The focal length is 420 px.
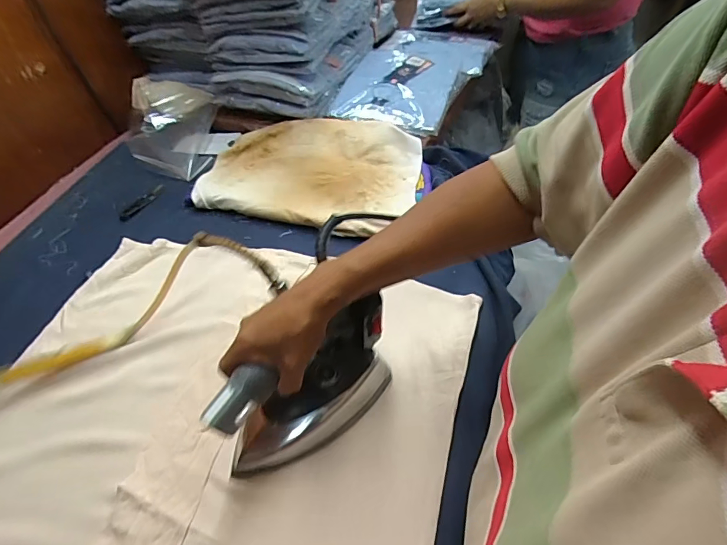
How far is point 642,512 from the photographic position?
15.5 cm

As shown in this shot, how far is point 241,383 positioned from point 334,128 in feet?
1.855

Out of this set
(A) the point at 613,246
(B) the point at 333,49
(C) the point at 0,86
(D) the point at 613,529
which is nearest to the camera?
(D) the point at 613,529

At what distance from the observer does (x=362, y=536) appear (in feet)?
1.241

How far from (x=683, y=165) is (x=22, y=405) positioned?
2.070ft

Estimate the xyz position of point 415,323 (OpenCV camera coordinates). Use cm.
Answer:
(6.3, 6.4, 52.6)

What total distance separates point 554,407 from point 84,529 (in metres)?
0.431

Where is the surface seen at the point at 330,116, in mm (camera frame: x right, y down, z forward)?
(-66, -297, 816)

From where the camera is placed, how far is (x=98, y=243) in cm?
66.8

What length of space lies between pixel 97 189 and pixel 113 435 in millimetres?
497

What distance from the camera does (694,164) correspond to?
20.1 cm

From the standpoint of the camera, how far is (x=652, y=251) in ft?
0.680

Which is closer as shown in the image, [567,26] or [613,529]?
[613,529]

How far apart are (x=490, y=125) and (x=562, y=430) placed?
43.15 inches

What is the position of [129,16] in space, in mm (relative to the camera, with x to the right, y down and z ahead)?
(-465, -505, 837)

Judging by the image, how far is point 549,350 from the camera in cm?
27.2

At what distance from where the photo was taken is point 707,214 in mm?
182

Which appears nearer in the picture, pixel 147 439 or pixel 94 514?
pixel 94 514

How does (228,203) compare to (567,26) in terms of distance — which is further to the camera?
(567,26)

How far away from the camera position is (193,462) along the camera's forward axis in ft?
1.397

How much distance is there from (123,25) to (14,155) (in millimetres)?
355

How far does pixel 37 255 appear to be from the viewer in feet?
2.113

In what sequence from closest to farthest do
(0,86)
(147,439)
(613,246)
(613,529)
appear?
(613,529) → (613,246) → (147,439) → (0,86)
